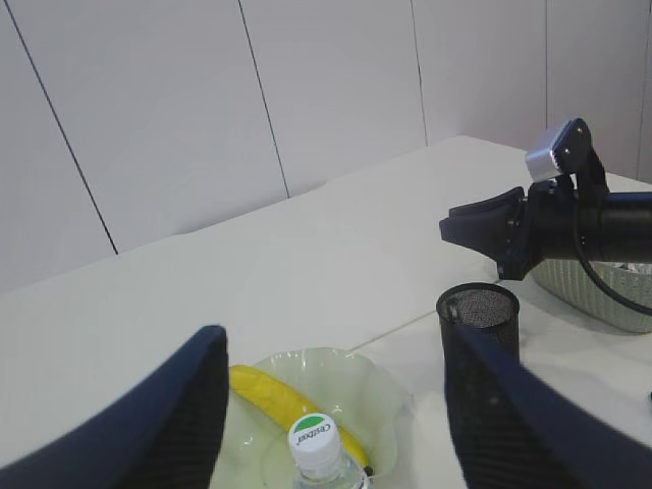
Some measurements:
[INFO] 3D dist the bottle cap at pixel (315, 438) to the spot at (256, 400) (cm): 23.6
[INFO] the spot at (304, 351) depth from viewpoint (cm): 58.5
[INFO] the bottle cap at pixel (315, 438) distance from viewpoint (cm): 31.4
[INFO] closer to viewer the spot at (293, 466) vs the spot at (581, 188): spot at (581, 188)
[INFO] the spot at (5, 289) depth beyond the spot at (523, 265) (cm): 54.9
